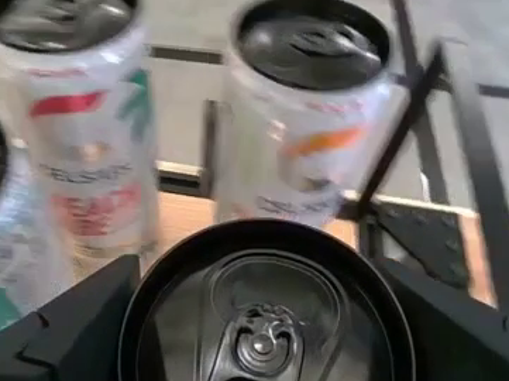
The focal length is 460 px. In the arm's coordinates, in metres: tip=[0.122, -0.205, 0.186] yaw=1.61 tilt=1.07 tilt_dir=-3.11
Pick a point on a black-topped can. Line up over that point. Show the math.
Black-topped can: pixel (267, 330)
Spot straight below the gripper: (259, 277)
Offset right in the image ~ -0.001 m
Offset up in the image ~ -0.020 m
Image right, in the arm's axes = (cos(yaw), sin(yaw)) = (cos(1.61), sin(1.61)) = (-0.039, 0.999)
Image up, in the arm's axes = (-sin(yaw), cos(yaw)) = (-0.999, -0.039)
Move = offset right * image right + offset up * image up = -0.001 * (-0.039, 0.999) + (-0.020) * (-0.999, -0.039) = (0.020, 0.000) m
Goal = tip + move = (0.122, -0.205) + (0.020, 0.000) = (0.142, -0.205) m
Length of the move = sqrt(0.020**2 + 0.000**2) = 0.02000 m
Lined up to begin with (within 0.02 m)? 0.02000 >= 0.02, so no
